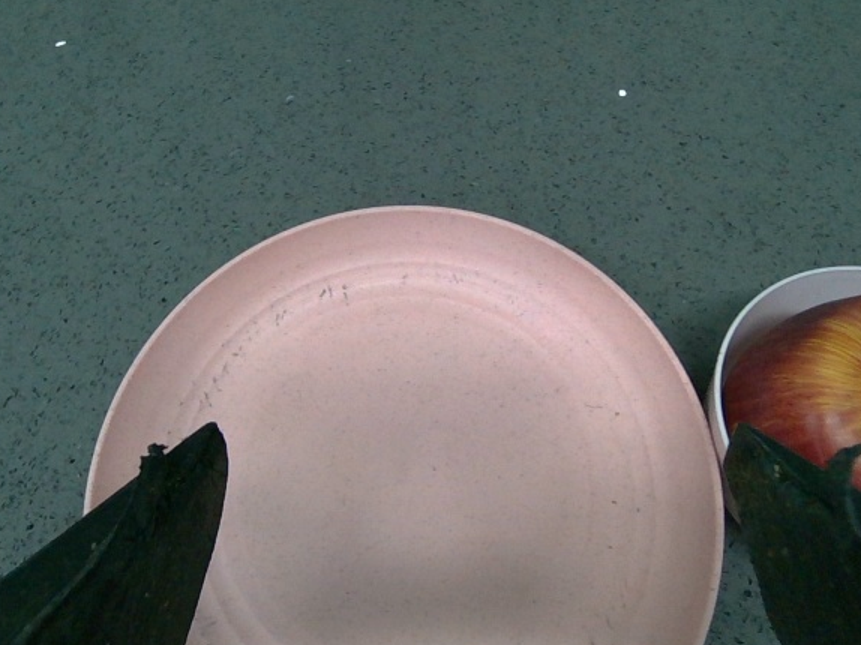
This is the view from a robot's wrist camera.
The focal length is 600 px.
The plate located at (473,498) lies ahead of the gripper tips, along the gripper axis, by 87 mm.
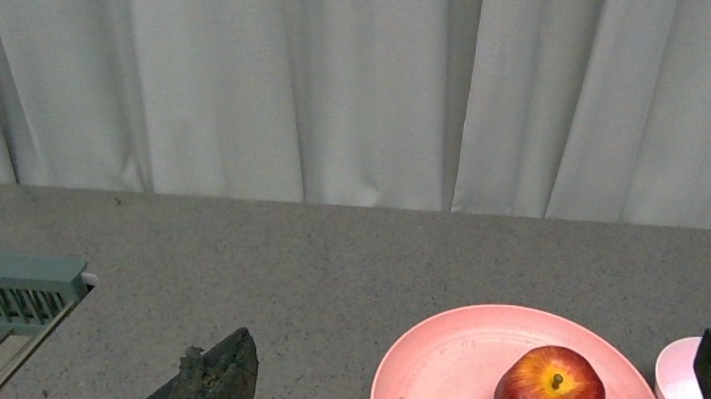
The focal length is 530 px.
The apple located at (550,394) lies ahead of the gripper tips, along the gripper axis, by 185 mm.
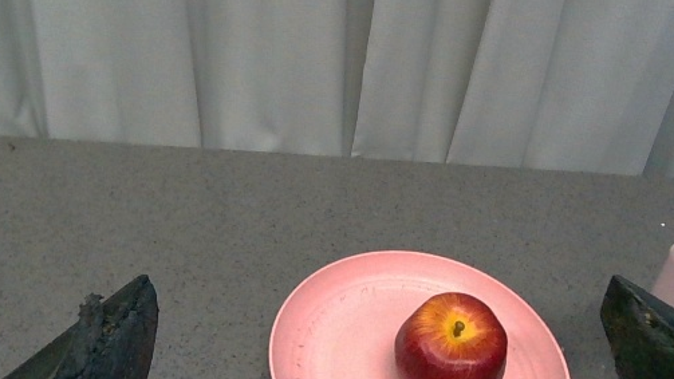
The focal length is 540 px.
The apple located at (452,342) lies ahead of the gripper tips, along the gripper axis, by 185 mm.
